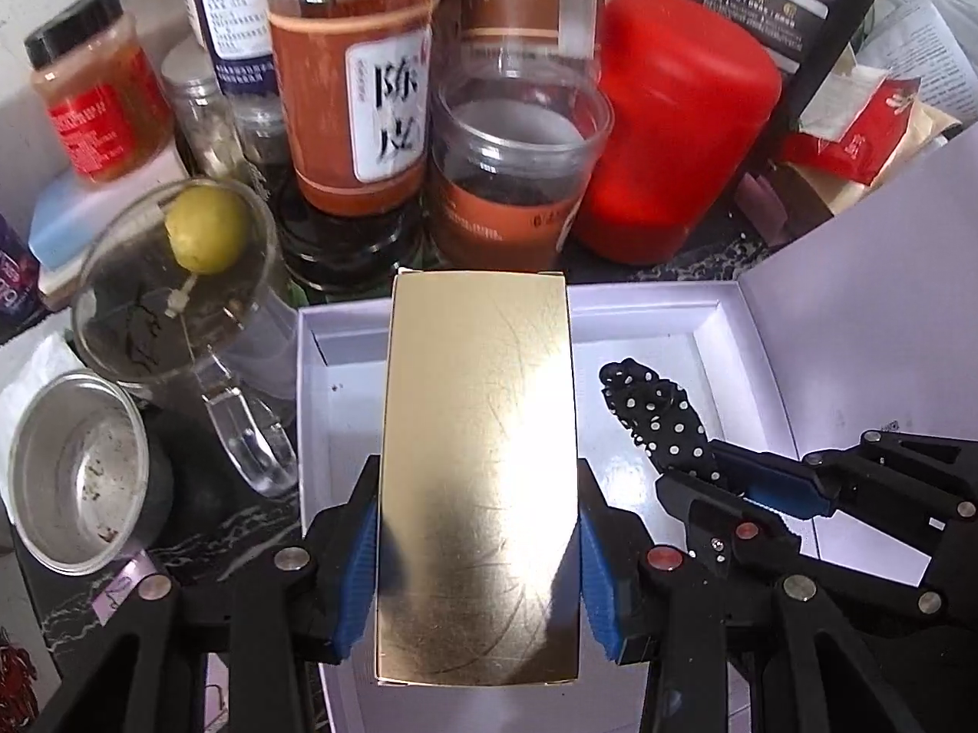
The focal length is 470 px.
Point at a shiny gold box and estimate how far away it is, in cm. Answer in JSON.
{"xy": [476, 556], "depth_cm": 9.3}
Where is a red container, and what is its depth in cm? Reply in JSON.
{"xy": [694, 87], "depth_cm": 16.9}
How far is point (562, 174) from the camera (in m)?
0.195
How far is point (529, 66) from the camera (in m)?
0.157
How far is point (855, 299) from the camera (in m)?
0.166
